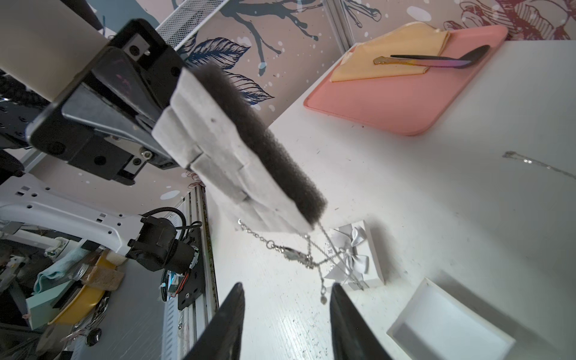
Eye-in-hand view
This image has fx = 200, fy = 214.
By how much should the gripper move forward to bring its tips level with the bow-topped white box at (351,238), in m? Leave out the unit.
0.150
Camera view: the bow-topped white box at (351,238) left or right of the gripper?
right
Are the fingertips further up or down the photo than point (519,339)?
up
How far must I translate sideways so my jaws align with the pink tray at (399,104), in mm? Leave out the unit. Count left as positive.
-229
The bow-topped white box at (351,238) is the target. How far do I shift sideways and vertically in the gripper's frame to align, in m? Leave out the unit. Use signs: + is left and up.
(-0.086, -0.103)
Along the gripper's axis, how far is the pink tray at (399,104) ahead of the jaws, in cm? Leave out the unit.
37.7
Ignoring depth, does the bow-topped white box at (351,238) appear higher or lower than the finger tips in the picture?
higher
